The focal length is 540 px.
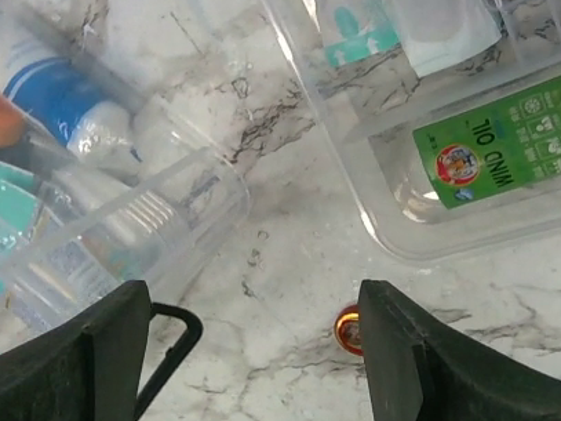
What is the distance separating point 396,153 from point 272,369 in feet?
0.48

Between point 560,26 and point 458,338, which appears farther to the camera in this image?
point 560,26

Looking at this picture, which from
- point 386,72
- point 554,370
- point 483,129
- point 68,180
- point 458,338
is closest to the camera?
point 458,338

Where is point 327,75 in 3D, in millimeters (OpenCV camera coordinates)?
(19, -54, 219)

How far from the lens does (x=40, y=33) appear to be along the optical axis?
0.27 meters

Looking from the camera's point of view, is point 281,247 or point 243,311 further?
point 243,311

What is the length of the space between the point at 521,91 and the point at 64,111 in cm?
18.5

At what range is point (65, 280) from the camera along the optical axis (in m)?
0.27

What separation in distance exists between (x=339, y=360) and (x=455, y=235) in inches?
3.78

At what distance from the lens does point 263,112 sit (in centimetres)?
23.7

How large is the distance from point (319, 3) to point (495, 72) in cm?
7.0

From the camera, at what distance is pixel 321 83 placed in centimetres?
22.2

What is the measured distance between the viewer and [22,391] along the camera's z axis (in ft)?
0.24

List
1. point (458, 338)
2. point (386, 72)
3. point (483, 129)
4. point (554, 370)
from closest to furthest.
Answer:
1. point (458, 338)
2. point (483, 129)
3. point (386, 72)
4. point (554, 370)

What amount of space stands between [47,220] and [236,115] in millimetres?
110

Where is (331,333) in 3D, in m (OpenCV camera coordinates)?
(0.026, 0.062, 0.274)

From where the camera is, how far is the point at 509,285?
0.23m

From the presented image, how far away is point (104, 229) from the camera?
0.27 m

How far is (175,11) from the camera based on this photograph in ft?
0.77

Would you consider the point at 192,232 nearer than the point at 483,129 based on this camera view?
No

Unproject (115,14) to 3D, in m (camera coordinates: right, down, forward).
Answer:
(-0.075, -0.089, 0.247)

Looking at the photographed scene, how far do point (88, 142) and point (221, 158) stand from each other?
0.06 meters

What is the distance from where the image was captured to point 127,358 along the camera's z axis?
0.405ft
